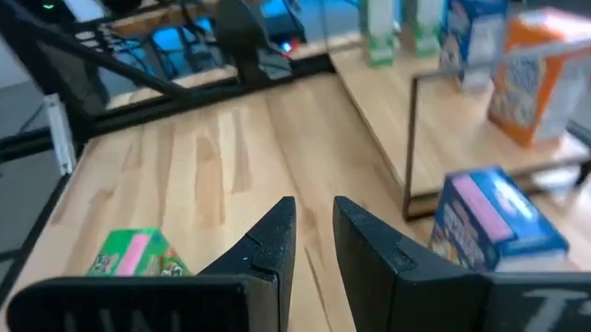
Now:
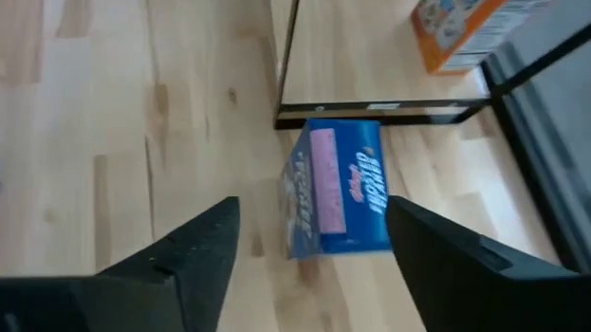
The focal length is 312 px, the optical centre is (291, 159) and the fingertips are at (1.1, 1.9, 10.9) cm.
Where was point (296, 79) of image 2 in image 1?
[418, 174]
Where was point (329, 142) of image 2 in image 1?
[471, 184]
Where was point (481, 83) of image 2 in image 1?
[579, 144]
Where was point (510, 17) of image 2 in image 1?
[571, 85]
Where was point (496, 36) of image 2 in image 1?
[567, 102]
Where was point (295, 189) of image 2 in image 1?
[450, 241]
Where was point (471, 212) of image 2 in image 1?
out of view
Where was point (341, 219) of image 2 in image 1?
[504, 226]
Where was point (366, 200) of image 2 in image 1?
[520, 212]
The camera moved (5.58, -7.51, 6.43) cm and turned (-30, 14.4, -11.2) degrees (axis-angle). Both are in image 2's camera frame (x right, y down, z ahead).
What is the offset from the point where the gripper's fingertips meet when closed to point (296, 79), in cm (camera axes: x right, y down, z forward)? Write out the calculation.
In image 1: (418, 174)
Lens distortion: small
Corrected for the turn = (418, 174) rotated by (30, -14.4, 11.2) degrees = (351, 23)
Shift in y = 23 - 79 = -56 px
Pixels from centre = 23 - 159 = -136 px
Depth = (focal length · move down - pixels from centre · move ahead) / shift = (312 · (-7.51) - (-136) · 6.43) / (-56) = (-2343.12 - (-874.48)) / (-56) = -1468.64 / (-56) = 26.2 cm
Right of the camera = (x - centre x) · depth / focal length = (296 - 291) · 26.2 / 312 = 0.4 cm
Down from the camera = (y - centre y) · depth / focal length = (79 - 159) · 26.2 / 312 = -6.7 cm
Offset = (right, down, depth) - fingertips = (0.4, -6.7, 26.2) - (1.1, 1.9, 10.9) = (-0.7, -8.6, 15.3) cm
Between the fingers? no
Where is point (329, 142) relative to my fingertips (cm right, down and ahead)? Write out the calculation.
In image 1: (471, 184)
Lens distortion: small
Corrected for the turn = (471, 184) rotated by (30, -14.4, 11.2) degrees = (394, 45)
Shift in y = 45 - 142 = -97 px
Pixels from centre = 45 - 159 = -114 px
Depth = (focal length · move down - pixels from centre · move ahead) / shift = (312 · (-7.51) - (-114) · 6.43) / (-97) = (-2343.12 - (-733.02)) / (-97) = -1610.1 / (-97) = 16.6 cm
Right of the camera = (x - centre x) · depth / focal length = (329 - 291) · 16.6 / 312 = 2.0 cm
Down from the camera = (y - centre y) · depth / focal length = (142 - 159) · 16.6 / 312 = -0.9 cm
Offset = (right, down, depth) - fingertips = (2.0, -0.9, 16.6) - (1.1, 1.9, 10.9) = (0.9, -2.8, 5.7) cm
Between the fingers? no
